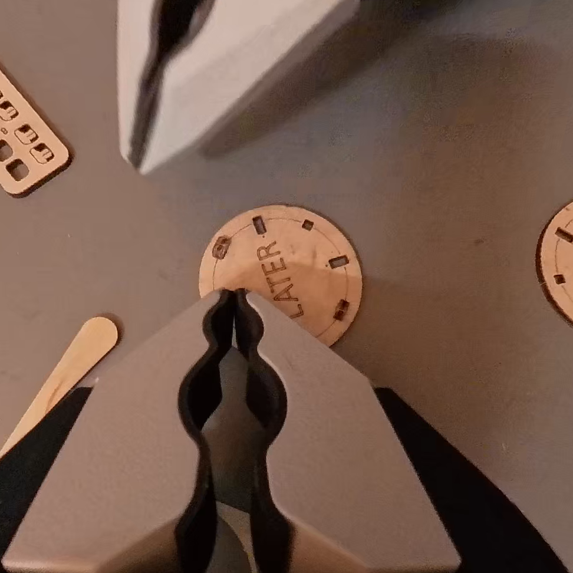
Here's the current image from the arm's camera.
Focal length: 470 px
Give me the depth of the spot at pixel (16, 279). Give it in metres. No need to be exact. 0.15 m.
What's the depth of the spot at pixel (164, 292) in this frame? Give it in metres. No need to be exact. 0.15 m.
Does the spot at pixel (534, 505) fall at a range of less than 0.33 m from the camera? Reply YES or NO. YES.
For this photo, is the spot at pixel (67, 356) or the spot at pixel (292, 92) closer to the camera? The spot at pixel (67, 356).
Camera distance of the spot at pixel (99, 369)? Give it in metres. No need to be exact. 0.14 m.
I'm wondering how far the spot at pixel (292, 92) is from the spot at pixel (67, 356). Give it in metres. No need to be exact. 0.12 m.
